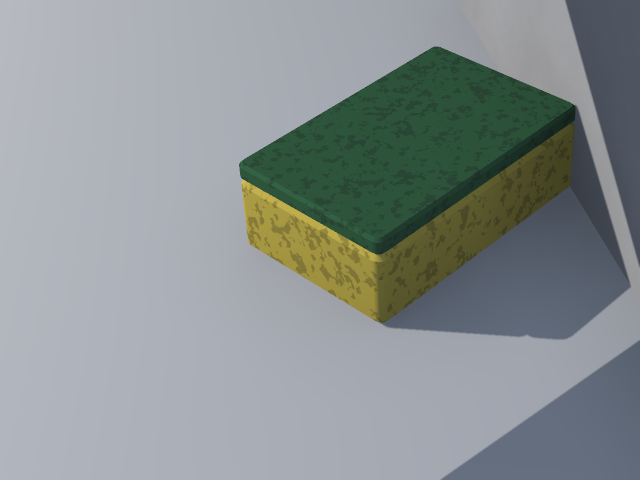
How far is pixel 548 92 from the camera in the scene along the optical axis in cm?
44.0

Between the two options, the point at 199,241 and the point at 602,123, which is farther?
the point at 199,241

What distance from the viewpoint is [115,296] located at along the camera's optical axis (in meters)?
0.405

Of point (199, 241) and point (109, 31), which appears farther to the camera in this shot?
point (109, 31)

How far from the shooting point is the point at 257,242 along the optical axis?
41.3 cm

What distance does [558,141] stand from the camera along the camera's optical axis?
414mm

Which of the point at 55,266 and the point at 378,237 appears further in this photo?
the point at 55,266

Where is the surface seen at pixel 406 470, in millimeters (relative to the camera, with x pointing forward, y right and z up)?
(342, 23, -60)

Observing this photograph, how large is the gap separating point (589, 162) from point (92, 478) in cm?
18.1

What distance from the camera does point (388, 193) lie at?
0.383 m

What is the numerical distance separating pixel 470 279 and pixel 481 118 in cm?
5.1

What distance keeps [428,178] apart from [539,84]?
82mm

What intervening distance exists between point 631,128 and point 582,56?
39 millimetres

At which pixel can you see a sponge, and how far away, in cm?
(407,179), 38.8 cm

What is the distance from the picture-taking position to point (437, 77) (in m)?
0.431

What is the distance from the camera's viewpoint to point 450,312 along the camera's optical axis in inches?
15.34

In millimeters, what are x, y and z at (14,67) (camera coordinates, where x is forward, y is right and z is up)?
(518, -120, 68)

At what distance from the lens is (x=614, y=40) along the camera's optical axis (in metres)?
0.373
